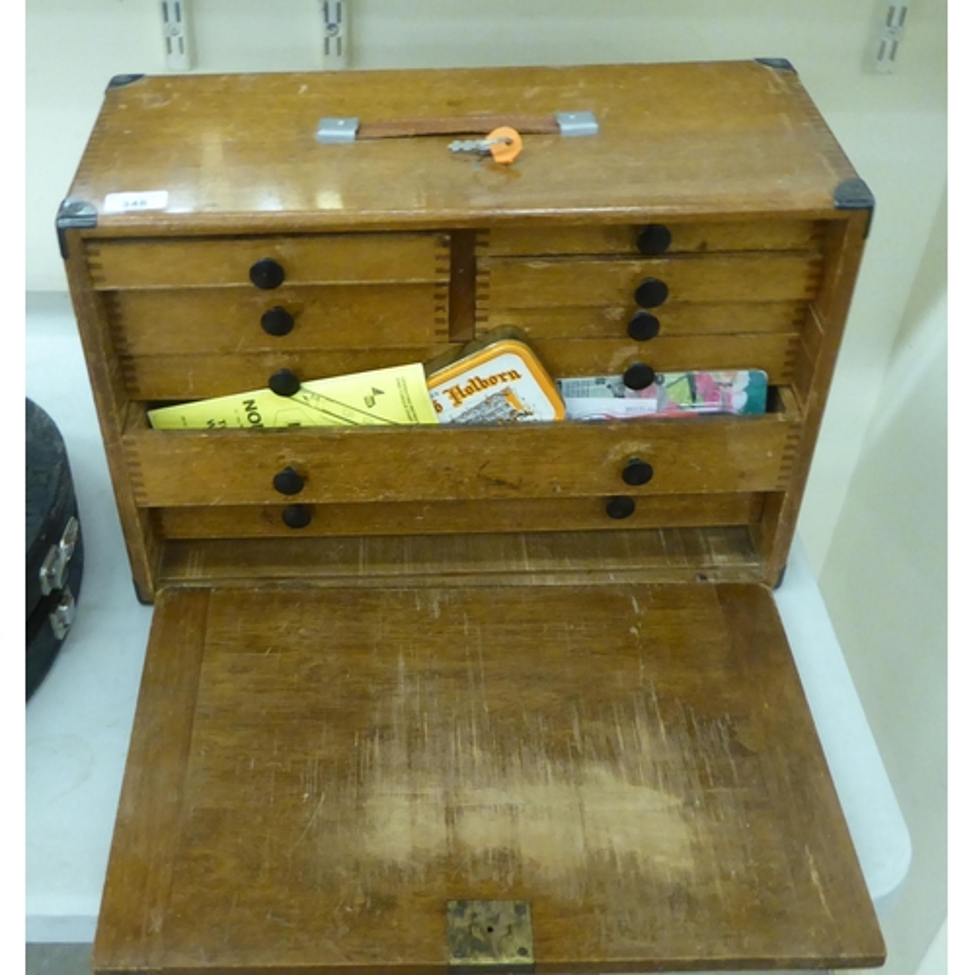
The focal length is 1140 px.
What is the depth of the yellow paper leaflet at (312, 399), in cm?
101.5
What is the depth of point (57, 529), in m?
1.038
